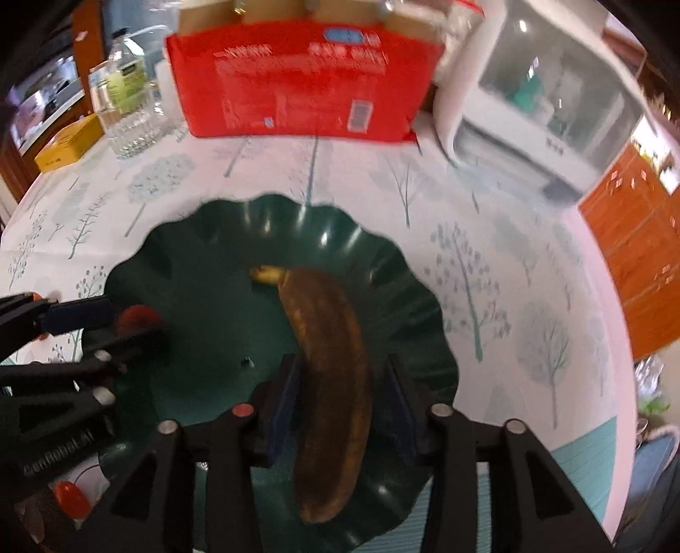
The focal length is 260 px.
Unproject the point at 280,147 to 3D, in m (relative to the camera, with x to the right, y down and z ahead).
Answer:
(-0.067, -0.160, 0.250)

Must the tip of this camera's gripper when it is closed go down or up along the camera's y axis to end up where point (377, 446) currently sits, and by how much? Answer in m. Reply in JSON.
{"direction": "down", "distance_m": 0.046}

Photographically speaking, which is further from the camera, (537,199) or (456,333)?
(537,199)

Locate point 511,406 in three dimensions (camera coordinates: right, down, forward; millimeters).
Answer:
(134, 90, 158)

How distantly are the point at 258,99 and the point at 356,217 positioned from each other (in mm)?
170

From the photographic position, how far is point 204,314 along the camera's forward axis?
0.150m

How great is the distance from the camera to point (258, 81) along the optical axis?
7.25 inches

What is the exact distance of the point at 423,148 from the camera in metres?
0.292

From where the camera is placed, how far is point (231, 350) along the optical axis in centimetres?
14.3

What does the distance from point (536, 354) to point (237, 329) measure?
0.805 feet

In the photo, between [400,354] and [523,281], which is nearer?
[400,354]

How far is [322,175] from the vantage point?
0.235 meters

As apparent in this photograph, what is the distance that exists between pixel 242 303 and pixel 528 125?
12.93 inches

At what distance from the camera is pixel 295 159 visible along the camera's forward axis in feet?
0.796

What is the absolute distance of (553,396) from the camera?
0.541ft

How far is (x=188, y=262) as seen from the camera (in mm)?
158

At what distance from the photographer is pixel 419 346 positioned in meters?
0.150

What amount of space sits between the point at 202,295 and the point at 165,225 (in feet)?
0.202

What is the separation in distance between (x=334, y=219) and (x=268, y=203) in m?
0.050

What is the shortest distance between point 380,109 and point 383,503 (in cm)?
33.5

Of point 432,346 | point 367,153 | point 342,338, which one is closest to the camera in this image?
point 342,338

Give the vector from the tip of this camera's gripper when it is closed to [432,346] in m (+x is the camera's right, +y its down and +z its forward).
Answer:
(0.054, -0.004, 0.019)

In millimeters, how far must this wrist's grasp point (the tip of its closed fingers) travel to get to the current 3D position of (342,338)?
17

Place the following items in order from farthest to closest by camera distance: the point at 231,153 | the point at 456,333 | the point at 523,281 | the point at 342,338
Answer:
the point at 231,153 > the point at 523,281 > the point at 456,333 > the point at 342,338

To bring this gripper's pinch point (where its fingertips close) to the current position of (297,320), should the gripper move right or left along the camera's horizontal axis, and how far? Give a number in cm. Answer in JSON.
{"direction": "left", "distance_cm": 2.3}

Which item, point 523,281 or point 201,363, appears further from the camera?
point 523,281

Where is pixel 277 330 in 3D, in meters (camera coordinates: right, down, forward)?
(-0.038, 0.023, 0.152)
